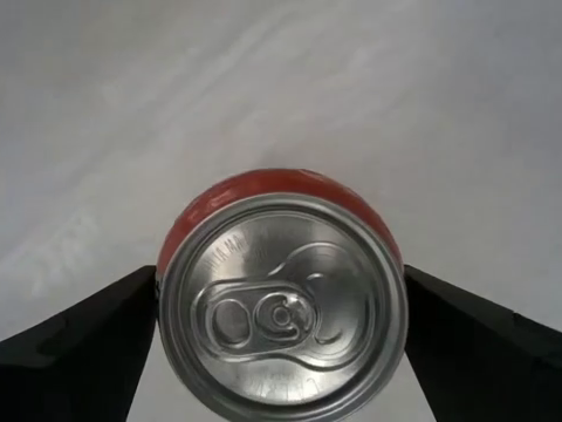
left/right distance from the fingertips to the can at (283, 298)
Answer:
2 millimetres to the right.
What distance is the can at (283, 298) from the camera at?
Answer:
90 millimetres.
